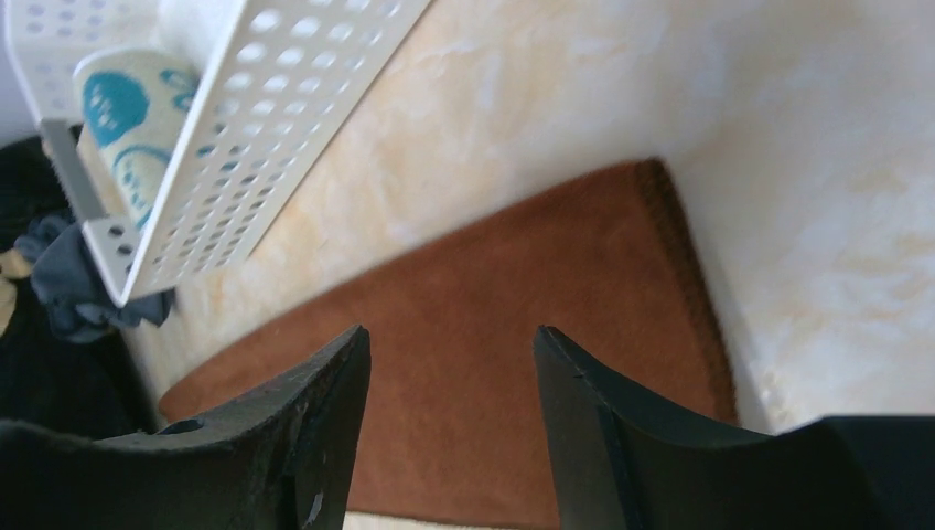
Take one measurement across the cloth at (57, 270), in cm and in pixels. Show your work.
Physical span ≈ 15.8 cm
Edge pixels: (17, 240), (132, 326)
Span in pixels = sqrt((132 - 17)^2 + (326 - 240)^2) = 144 px
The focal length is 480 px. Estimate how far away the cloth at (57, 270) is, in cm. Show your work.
Distance from the camera = focal length * physical span / span in pixels = 480 * 15.8 / 144 = 52.7 cm
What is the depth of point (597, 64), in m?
0.166
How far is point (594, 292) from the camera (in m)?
0.184
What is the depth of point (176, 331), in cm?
48.3
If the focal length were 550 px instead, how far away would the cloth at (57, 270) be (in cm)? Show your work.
Distance from the camera = focal length * physical span / span in pixels = 550 * 15.8 / 144 = 60.3 cm
